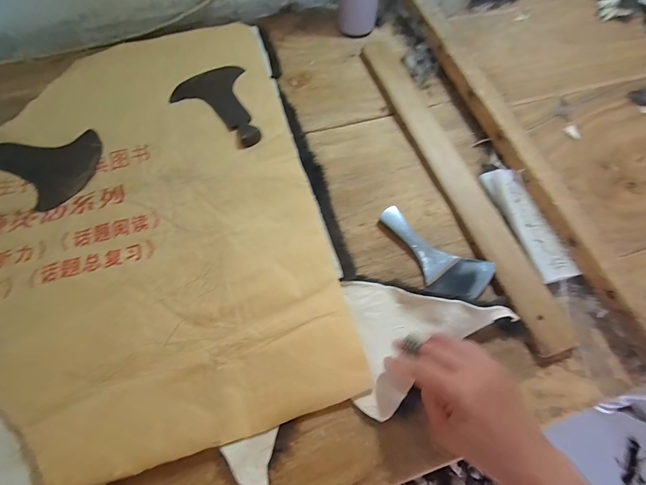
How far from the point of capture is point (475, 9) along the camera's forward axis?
1.581 ft

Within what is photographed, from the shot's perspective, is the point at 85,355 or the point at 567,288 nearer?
the point at 85,355

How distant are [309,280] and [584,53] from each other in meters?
0.523

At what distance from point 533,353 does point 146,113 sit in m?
0.590

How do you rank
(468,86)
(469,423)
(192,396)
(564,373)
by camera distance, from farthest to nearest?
(468,86) > (564,373) > (192,396) > (469,423)

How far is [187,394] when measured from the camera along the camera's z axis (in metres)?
0.286

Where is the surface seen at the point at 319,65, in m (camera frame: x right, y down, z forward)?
(-0.006, -0.284, 0.490)

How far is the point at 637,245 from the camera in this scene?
1.081 feet

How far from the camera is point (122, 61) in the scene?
48.2 centimetres

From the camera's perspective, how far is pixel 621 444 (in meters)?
1.066

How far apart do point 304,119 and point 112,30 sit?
344mm

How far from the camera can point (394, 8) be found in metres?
0.519

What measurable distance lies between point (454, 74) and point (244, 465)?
549 millimetres

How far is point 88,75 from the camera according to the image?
1.529 feet

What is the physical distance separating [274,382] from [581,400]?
305 millimetres

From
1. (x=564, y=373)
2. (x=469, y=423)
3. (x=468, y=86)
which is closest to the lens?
(x=469, y=423)

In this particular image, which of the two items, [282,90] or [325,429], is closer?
[325,429]

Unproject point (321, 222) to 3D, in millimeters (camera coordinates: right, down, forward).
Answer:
(-1, -24, 369)

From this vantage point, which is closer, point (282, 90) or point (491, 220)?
point (491, 220)

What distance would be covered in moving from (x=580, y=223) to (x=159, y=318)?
1.536 feet

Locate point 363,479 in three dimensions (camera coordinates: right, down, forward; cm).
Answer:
(3.7, 21.7, 27.9)

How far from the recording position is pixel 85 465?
254 millimetres

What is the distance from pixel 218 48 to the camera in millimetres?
491
